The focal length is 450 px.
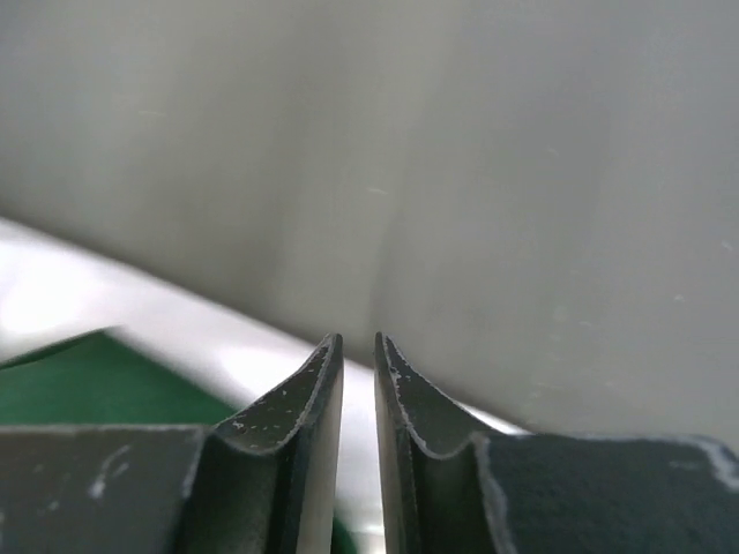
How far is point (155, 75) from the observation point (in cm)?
20.4

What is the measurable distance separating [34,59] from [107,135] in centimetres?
5.1

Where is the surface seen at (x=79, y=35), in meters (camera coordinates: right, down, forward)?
(-0.135, -0.114, 0.207)

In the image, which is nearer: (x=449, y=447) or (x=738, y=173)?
(x=449, y=447)

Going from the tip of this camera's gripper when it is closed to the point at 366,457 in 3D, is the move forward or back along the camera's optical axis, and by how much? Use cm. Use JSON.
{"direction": "forward", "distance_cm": 3.7}

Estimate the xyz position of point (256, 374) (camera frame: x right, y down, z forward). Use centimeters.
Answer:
(-4.8, 4.0, 19.2)

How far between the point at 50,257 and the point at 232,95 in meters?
0.107

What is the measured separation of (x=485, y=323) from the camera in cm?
19.5

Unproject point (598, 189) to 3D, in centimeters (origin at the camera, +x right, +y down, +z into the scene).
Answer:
(9.4, -3.7, 18.5)

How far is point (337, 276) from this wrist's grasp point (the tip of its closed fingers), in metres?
0.058

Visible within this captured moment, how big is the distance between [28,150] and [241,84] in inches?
4.37

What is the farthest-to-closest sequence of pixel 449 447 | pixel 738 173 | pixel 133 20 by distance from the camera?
1. pixel 133 20
2. pixel 738 173
3. pixel 449 447

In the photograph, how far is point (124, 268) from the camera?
0.692ft

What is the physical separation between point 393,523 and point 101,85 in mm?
228

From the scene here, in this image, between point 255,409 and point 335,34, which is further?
point 335,34

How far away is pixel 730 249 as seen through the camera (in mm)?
181

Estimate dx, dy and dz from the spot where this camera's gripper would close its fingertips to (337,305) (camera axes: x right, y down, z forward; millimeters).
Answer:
(-10, -9, 53)

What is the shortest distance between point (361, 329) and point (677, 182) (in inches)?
5.64

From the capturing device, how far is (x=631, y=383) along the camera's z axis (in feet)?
0.622

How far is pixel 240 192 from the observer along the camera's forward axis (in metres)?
0.204

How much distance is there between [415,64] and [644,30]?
0.301 feet

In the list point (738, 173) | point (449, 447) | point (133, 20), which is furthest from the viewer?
point (133, 20)

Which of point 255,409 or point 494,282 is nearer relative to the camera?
point 255,409

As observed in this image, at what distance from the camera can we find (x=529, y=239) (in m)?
0.190

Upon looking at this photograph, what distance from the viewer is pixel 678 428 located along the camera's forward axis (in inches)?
7.42

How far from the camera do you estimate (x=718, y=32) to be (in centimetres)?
17.5

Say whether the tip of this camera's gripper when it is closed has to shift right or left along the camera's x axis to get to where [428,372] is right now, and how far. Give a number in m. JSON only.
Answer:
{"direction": "right", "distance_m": 0.030}
